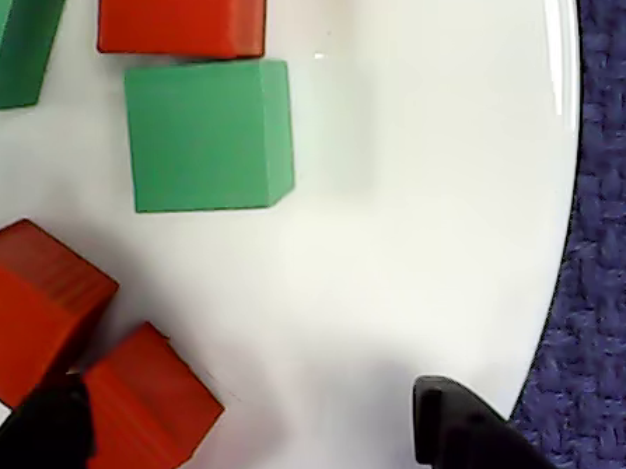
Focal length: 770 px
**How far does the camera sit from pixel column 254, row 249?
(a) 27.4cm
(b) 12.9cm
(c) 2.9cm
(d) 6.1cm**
b

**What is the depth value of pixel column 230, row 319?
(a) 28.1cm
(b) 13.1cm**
b

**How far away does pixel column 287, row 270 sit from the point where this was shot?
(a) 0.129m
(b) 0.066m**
a

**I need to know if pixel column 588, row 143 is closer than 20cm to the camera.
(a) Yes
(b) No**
a

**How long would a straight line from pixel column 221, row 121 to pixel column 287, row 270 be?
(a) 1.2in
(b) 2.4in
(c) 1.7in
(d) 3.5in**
a

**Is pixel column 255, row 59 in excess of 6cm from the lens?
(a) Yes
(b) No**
a

